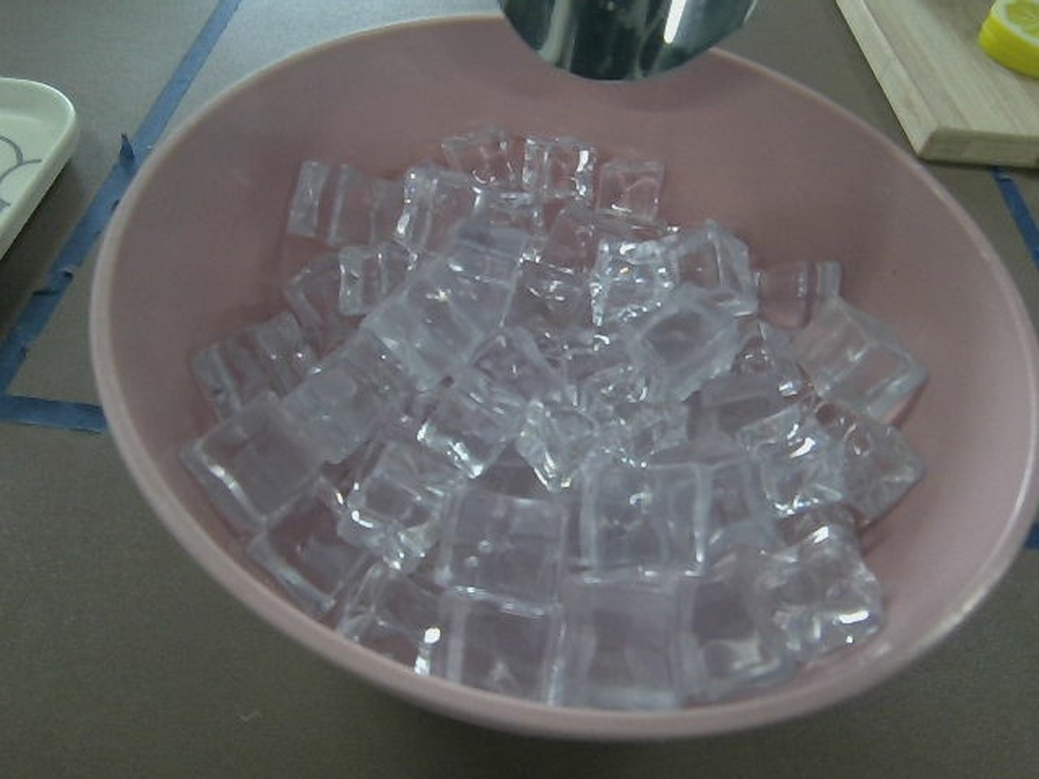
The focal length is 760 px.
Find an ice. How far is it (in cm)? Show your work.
Pixel: (254, 463)
Edges: (223, 420), (290, 510)
Size in pixels = sqrt((290 - 223)^2 + (510 - 420)^2) = 112 px
Real size ≈ 2.5 cm
Depth = focal length * real size / size in pixels = 760 * 2.5 / 112 = 17.0 cm
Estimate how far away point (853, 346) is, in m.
0.199
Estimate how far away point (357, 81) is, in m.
0.214
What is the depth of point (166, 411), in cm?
15.3
